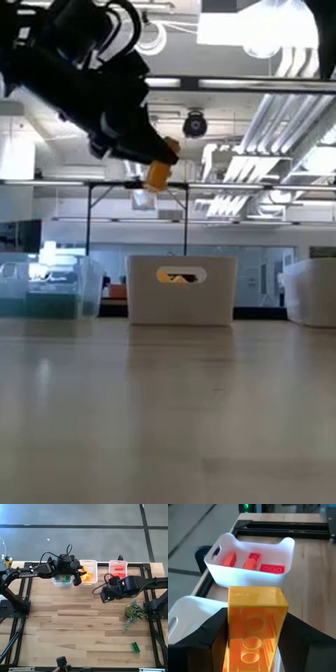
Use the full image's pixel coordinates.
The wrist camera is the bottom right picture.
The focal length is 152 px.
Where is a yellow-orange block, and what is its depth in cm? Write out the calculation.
Position in the image: (254, 622)
Opposite edges: (228, 627), (280, 631)
Apparent size = sqrt((280 - 228)^2 + (631 - 627)^2) = 52 px
True size: about 3.0 cm
Depth = focal length * true size / apparent size = 152 * 3.0 / 52 = 8.8 cm
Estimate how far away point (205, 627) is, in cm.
7.4
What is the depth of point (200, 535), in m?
2.349
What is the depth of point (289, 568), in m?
0.305
